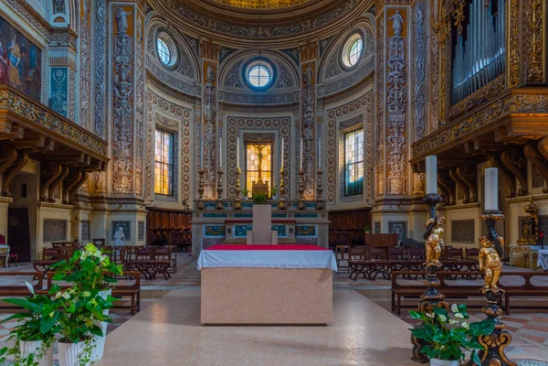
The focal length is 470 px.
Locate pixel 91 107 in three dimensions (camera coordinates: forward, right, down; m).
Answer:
(16.98, -6.62, -2.74)

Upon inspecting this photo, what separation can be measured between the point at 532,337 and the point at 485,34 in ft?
32.8

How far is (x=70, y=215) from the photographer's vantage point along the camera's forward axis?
632 inches

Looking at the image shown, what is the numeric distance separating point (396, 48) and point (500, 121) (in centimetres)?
917

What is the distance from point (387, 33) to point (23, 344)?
58.5 ft

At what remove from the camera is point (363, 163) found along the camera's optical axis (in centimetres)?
2192

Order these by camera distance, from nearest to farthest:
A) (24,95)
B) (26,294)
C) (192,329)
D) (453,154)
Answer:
1. (192,329)
2. (26,294)
3. (24,95)
4. (453,154)

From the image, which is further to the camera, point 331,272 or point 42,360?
point 331,272

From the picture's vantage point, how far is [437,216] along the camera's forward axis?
14.1ft

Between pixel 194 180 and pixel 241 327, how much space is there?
1869cm

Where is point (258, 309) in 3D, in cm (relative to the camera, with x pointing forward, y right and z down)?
(557, -19, 151)

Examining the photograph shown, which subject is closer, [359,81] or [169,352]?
[169,352]

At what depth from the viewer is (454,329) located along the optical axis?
3584 mm

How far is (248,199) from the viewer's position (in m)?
16.0

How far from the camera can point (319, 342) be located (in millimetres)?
4742

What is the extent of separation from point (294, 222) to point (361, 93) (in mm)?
9897

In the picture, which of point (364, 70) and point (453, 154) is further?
point (364, 70)

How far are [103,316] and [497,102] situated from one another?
31.0 ft

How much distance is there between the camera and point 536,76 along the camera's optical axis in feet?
35.1

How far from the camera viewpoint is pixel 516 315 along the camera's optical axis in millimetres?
6590

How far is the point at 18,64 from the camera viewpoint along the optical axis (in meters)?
13.7

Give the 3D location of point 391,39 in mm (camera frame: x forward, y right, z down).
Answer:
(18453, 4630, -5639)

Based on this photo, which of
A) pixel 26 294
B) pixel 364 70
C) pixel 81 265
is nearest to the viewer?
pixel 81 265
